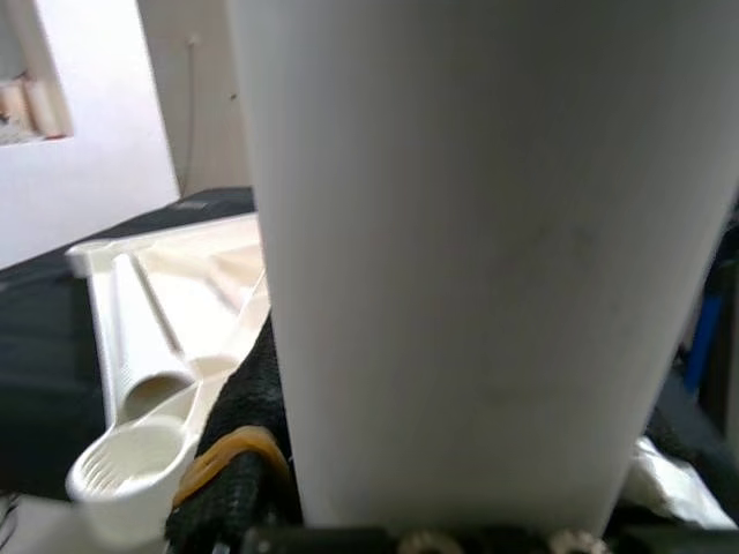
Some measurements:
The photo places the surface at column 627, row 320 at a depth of 2 in.
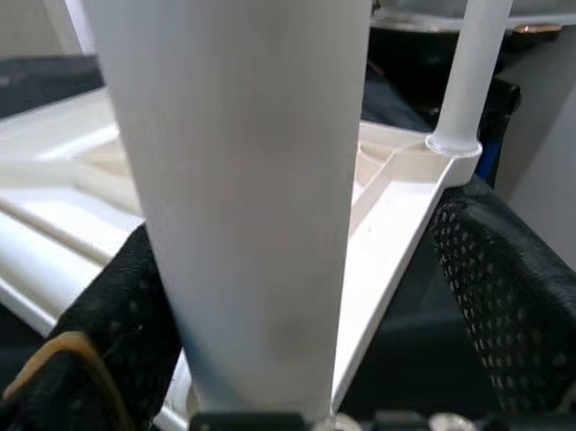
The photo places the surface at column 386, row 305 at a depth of 9 in.
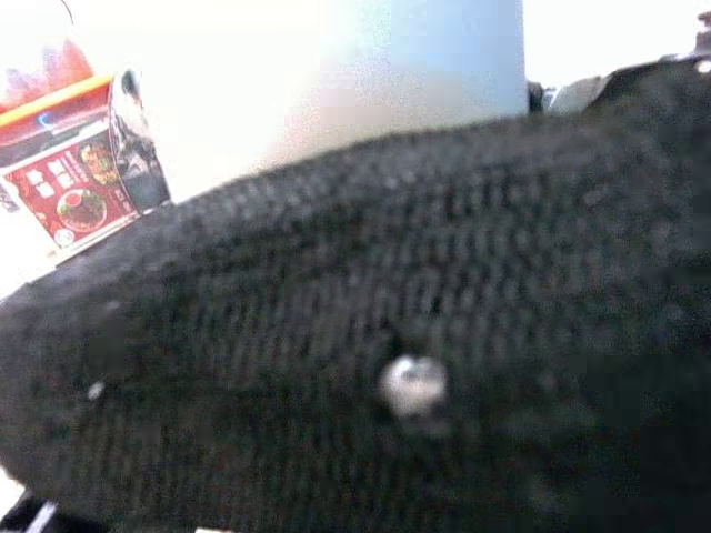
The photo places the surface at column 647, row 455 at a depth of 2 in.
